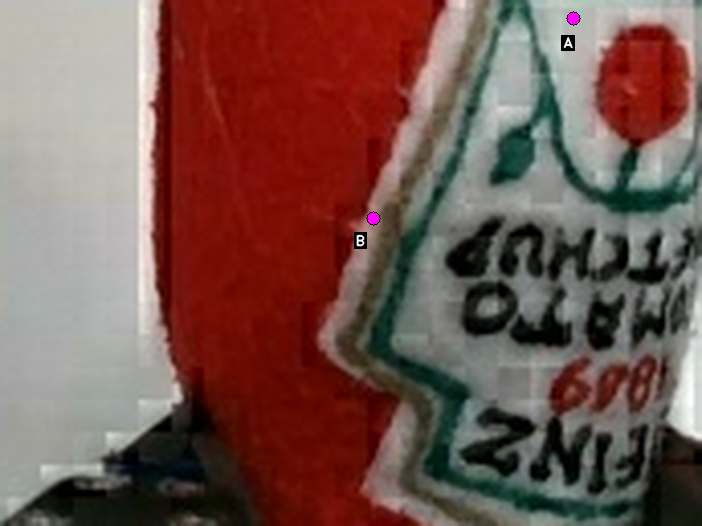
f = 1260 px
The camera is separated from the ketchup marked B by 12.4 centimeters.
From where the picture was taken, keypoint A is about 12.0 centimeters away.
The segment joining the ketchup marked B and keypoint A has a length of 2.6 centimeters.
